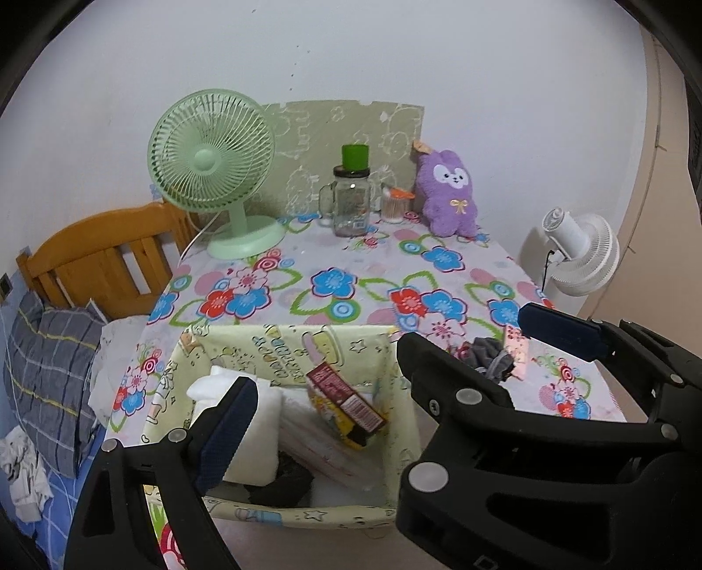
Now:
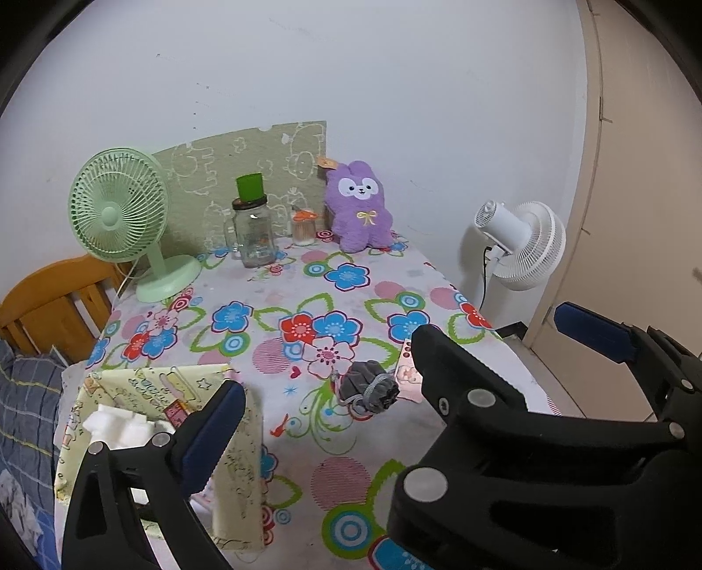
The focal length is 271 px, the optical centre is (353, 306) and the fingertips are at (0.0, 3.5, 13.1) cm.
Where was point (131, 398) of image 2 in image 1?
[243, 360]
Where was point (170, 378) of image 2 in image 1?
[316, 338]
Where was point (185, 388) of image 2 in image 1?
[331, 350]
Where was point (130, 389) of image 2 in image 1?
[249, 349]
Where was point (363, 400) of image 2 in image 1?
[487, 373]
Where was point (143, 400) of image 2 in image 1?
[261, 362]
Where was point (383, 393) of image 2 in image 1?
[506, 367]
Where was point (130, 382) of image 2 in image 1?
[254, 341]
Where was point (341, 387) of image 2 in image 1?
[464, 360]
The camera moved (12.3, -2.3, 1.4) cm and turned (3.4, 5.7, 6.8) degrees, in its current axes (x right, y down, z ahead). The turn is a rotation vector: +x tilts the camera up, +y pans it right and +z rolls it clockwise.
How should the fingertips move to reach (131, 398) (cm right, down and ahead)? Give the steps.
In image 1: (243, 360)
Lens distortion: too large to triangulate
Depth ≈ 20.6 cm
Right of the camera ≈ -24.1 cm
Down from the camera ≈ 10.0 cm
From the fingertips = (right, down, depth) - fingertips = (-24.1, 10.0, 20.6) - (0.0, 3.5, 13.1) = (-24.1, 6.5, 7.5) cm
Is that point where the fingertips would close? no
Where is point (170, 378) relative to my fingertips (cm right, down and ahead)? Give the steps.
In image 1: (316, 338)
Lens distortion: too large to triangulate
Depth ≈ 20.2 cm
Right of the camera ≈ -17.0 cm
Down from the camera ≈ 6.7 cm
From the fingertips = (right, down, depth) - fingertips = (-17.0, 6.7, 20.2) - (0.0, 3.5, 13.1) = (-17.0, 3.2, 7.1) cm
Is that point where the fingertips would close? no
